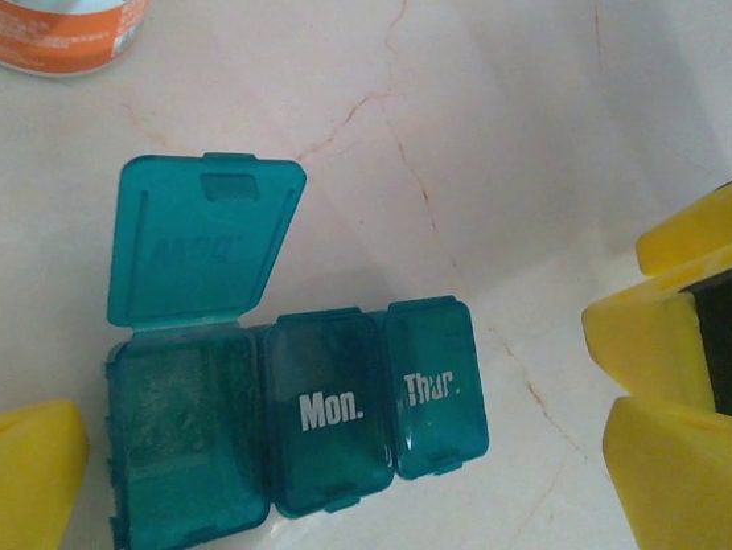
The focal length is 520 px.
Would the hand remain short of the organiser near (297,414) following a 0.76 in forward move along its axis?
no
